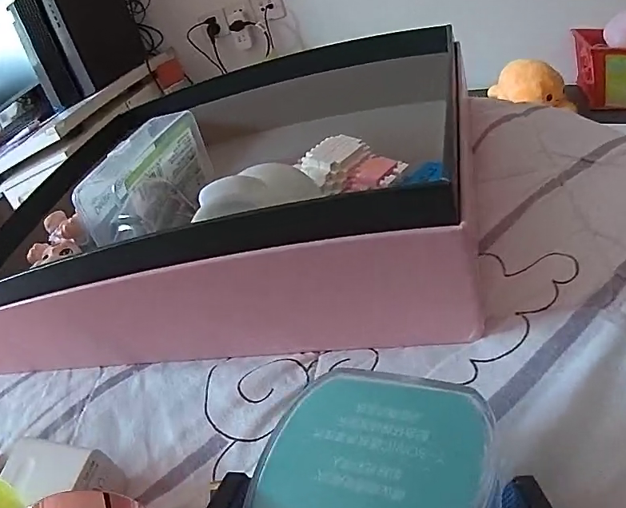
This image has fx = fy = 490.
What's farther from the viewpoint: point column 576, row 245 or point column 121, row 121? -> Probably point column 121, row 121.
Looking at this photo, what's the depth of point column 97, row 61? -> 1.139 metres.
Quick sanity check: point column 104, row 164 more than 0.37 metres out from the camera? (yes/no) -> No
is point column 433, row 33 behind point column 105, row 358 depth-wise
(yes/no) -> Yes
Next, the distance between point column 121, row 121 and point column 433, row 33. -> Around 0.256 metres, point to point.
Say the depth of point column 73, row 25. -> Around 1.049 metres.
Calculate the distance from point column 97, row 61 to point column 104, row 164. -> I'd say 1.106 metres.
